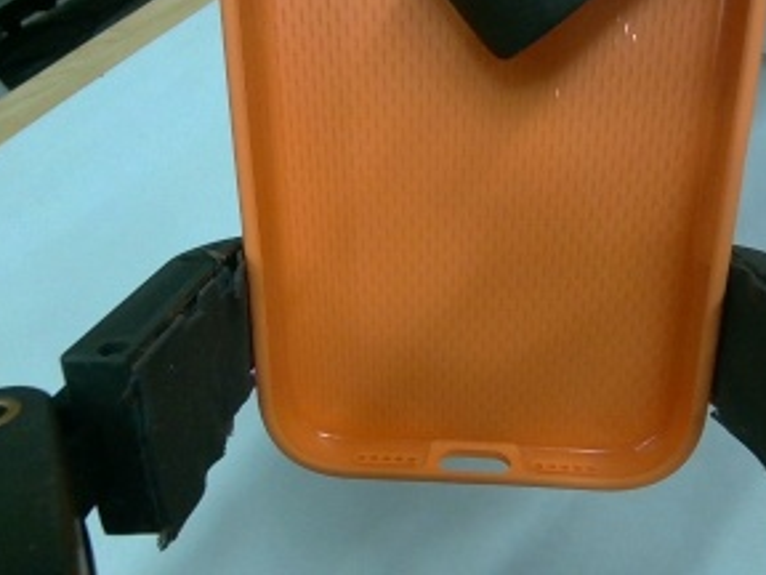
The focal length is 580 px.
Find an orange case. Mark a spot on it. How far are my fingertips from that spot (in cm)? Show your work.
Where the fingertips would meet: at (474, 266), depth ≈ 11.2 cm
Orange case: at (488, 198), depth ≈ 9.0 cm
Ahead = object depth - fingertip depth = 9.0 - 11.2 = -2.2 cm
Right of the fingertips ≈ 0.0 cm
Down from the fingertips ≈ -1.1 cm
Total distance = √(ahead² + right² + down²) = √((-2.2)² + 0.0² + (-1.1)²) = 2.5 cm
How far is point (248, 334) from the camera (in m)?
0.088
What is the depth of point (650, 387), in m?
0.090
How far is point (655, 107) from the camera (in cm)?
8.6
